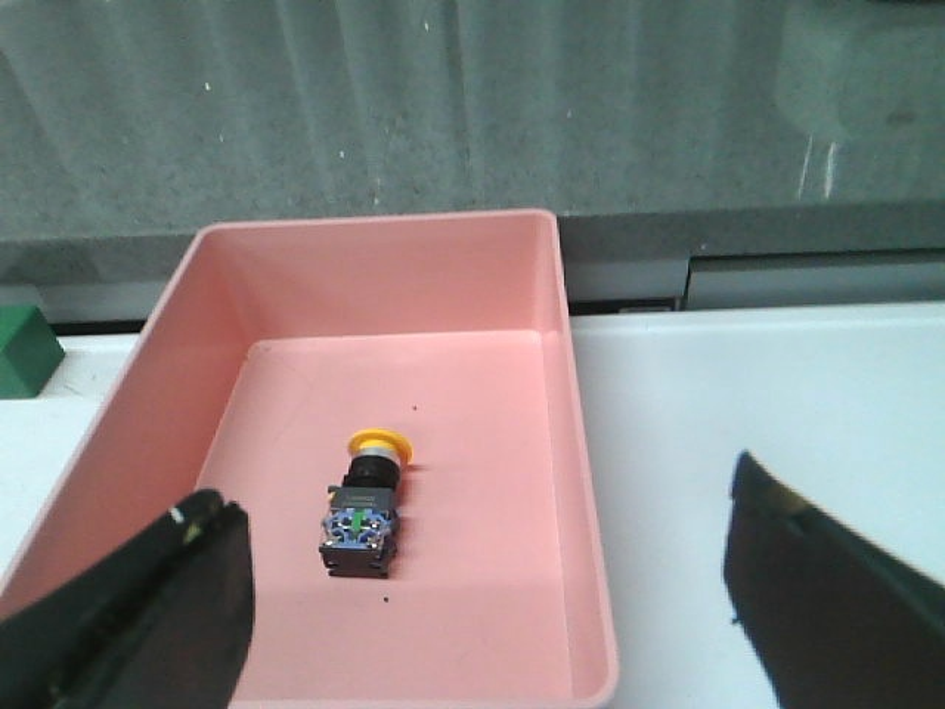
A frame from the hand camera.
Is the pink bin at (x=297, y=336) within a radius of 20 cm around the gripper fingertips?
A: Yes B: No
B
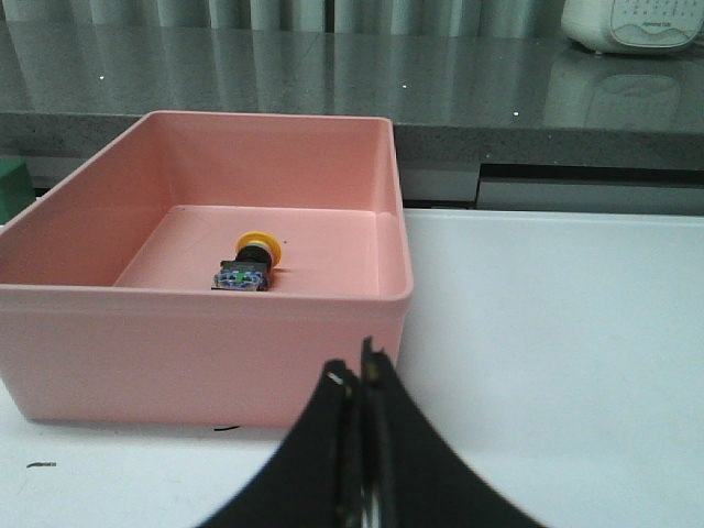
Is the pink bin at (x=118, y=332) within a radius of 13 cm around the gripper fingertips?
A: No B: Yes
A
